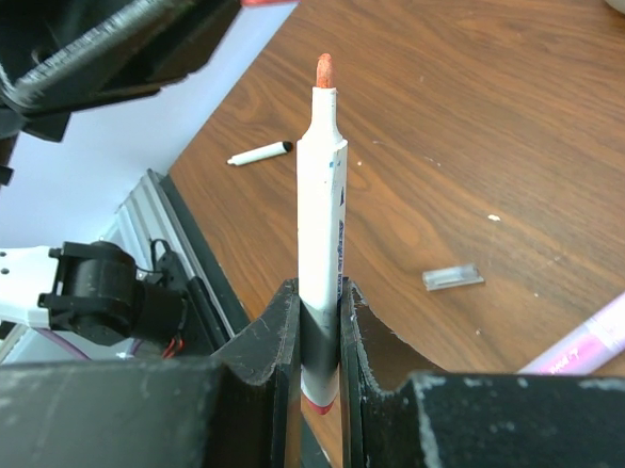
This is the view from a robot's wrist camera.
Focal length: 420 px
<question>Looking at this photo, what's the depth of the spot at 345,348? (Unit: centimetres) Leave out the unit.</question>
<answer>9.2</answer>
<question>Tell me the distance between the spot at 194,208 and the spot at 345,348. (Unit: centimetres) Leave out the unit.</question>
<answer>51.7</answer>
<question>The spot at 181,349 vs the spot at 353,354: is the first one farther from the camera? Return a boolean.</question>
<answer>True</answer>
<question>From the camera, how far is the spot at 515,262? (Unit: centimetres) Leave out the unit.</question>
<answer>29.5</answer>
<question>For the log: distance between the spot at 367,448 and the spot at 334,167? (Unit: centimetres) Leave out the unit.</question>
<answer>6.3</answer>
